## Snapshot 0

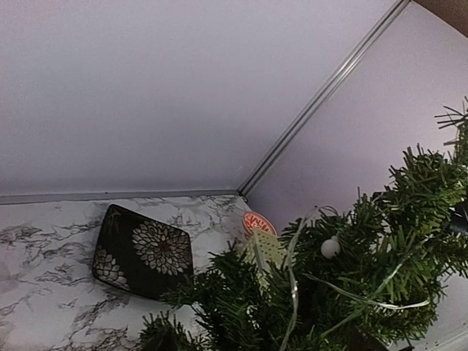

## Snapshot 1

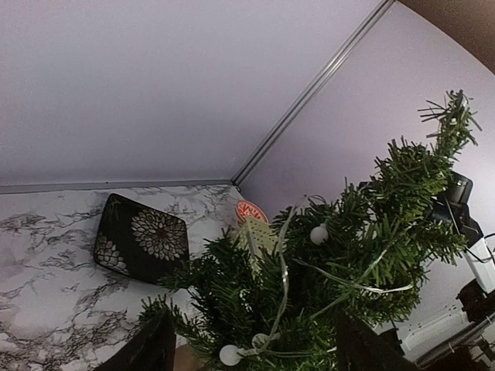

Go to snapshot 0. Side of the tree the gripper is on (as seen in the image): left
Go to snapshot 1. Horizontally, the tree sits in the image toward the right.
